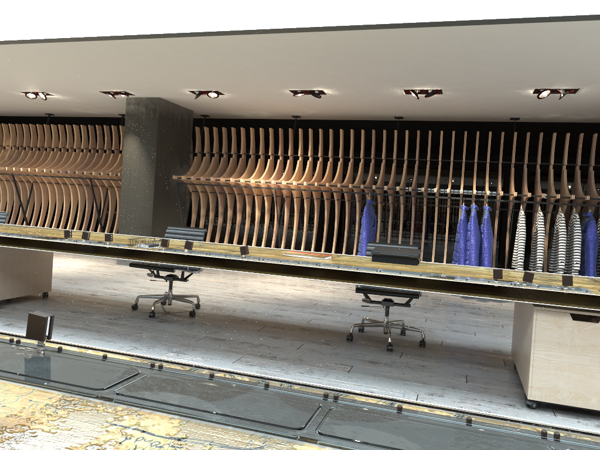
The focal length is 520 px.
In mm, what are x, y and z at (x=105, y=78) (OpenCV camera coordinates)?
(-2734, -1934, 7291)

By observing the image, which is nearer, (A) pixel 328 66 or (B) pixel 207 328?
(B) pixel 207 328

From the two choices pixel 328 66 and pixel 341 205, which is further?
pixel 341 205

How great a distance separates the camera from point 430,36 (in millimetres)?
4752

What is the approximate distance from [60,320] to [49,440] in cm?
423

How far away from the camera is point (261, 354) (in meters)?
3.96

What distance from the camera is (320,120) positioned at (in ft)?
34.0

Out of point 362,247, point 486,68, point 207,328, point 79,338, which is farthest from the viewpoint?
point 362,247

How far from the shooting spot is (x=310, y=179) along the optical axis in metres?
9.10

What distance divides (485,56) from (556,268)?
344 centimetres

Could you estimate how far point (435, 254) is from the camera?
590 inches

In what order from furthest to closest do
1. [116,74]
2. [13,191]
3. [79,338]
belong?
[13,191], [116,74], [79,338]

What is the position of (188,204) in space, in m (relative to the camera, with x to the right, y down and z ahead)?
(-2.11, -0.21, 9.84)

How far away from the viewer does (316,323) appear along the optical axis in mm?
5181

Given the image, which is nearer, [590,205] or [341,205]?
[590,205]

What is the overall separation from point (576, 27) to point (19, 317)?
540cm

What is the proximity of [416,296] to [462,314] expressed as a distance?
2148 millimetres

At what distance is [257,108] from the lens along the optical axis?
8854mm

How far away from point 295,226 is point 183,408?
8.12 metres

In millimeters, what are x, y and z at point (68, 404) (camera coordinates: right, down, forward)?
(-432, 351, 972)

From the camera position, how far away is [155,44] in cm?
555

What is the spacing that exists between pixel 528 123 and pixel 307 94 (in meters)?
4.40

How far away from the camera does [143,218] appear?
8.49m
